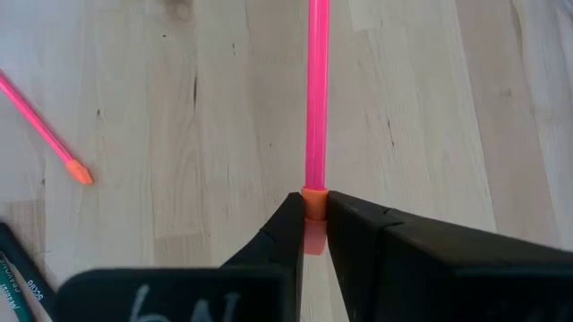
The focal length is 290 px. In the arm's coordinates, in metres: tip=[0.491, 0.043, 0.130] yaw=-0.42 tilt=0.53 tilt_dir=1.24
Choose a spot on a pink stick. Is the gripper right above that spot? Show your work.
Pink stick: at (315, 160)
Spot straight below the gripper: (307, 207)
Gap right in the picture ≈ 0.000 m
Gap up in the picture ≈ 0.017 m
Picture right, in the arm's axes = (cos(yaw), sin(yaw)) = (cos(-0.42), sin(-0.42)) = (0.913, -0.408)
Picture up, in the arm's axes = (-sin(yaw), cos(yaw)) = (0.408, 0.913)
Move = gap right × picture right + gap up × picture up = 0.000 × (0.913, -0.408) + 0.017 × (0.408, 0.913) = (0.007, 0.016) m
New position = tip + move = (0.491, 0.043) + (0.007, 0.016) = (0.498, 0.059) m
Distance to move = √(0.007² + 0.016²) = 0.017 m
Lined up (within 0.02 m)? 0.017 < 0.02, so yes
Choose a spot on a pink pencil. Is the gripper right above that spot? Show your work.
Pink pencil: at (78, 171)
Spot straight below the gripper: (307, 207)
Gap right in the picture ≈ -0.194 m
Gap up in the picture ≈ 0.030 m
Picture right, in the arm's axes = (cos(yaw), sin(yaw)) = (cos(-0.42), sin(-0.42)) = (0.913, -0.408)
Picture up, in the arm's axes = (-sin(yaw), cos(yaw)) = (0.408, 0.913)
Move = gap right × picture right + gap up × picture up = -0.194 × (0.913, -0.408) + 0.030 × (0.408, 0.913) = (-0.165, 0.107) m
New position = tip + move = (0.491, 0.043) + (-0.165, 0.107) = (0.326, 0.150) m
Distance to move = √((-0.165)² + 0.107²) = 0.197 m
Lined up (within 0.02 m)? 0.197 ≥ 0.02, so no
